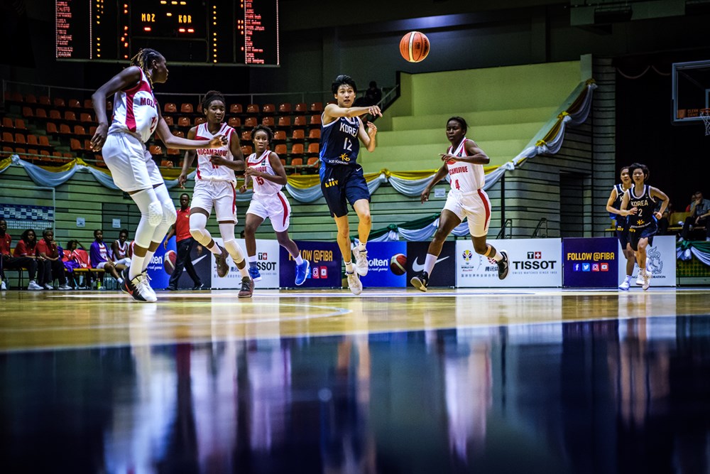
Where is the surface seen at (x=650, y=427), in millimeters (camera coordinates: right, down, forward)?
(453, 292, 1312)

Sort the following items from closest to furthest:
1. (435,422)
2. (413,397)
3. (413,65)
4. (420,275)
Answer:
(435,422) < (413,397) < (420,275) < (413,65)

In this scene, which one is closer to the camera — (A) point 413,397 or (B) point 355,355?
(A) point 413,397

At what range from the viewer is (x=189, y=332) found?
3.30 meters

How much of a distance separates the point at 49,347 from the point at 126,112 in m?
4.09

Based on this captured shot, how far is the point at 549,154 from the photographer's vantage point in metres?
20.5

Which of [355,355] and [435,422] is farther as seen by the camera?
[355,355]

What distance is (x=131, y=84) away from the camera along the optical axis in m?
6.36

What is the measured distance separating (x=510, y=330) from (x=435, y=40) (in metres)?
22.5

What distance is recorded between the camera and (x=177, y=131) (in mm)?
21484

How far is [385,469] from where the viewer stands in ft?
3.57

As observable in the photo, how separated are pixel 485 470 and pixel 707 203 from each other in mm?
18944

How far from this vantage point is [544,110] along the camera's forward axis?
21.5m

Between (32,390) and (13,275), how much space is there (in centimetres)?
1894

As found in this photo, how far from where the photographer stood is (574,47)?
76.1ft

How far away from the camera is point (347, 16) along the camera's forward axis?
25406 millimetres

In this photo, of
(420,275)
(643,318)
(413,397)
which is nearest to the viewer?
(413,397)

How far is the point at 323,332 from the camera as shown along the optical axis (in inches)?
131

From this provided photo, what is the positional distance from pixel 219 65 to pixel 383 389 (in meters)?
19.3

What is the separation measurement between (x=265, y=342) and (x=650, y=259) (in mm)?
14591

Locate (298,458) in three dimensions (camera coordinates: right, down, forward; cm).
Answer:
(-7, 29, 113)

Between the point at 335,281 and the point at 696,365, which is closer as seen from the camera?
the point at 696,365

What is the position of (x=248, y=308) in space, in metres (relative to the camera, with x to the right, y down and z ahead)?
(-0.70, 0.46, 5.58)
